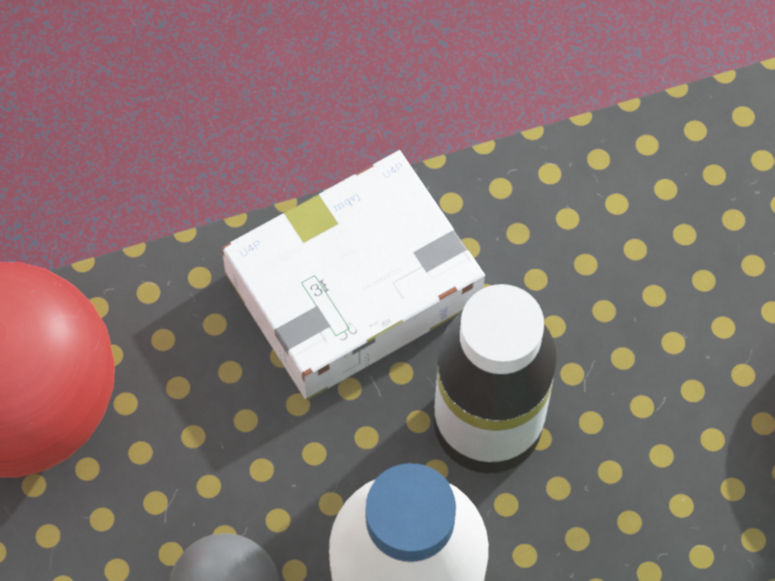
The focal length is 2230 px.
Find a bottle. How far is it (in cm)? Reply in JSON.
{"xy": [494, 381], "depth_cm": 82.1}
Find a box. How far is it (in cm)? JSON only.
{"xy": [353, 274], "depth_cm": 90.2}
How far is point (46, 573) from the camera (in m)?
0.883
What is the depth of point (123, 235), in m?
1.700
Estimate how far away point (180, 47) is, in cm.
176.3
